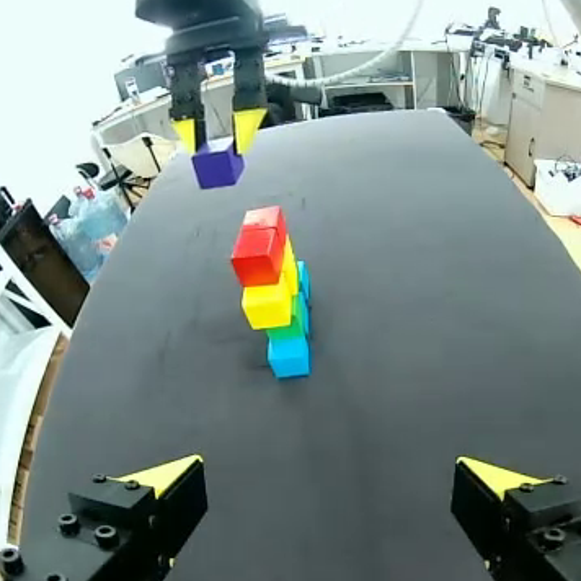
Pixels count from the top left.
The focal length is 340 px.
Is the yellow cube located at (266, 304) wider than what fits between fingers that open to 0.08m? Reply YES or NO.
NO.
To move the purple cube located at (219, 165) onto the spot where the red cube located at (258, 248) is, which way and how far in camera left/right, up/down and forward/back? (in metres) Count left and down and forward as positive.
-0.03, 0.06, 0.01
where is the yellow cube located at (266, 304) relative to the purple cube located at (219, 165) in camera left/right, up/down, forward/back terms? (in metres) Positive means left and down and forward.
-0.04, 0.10, 0.02
Which way does the red cube located at (258, 248) have to go in the picture to reach the blue cube located at (288, 354)? Up or down?
down
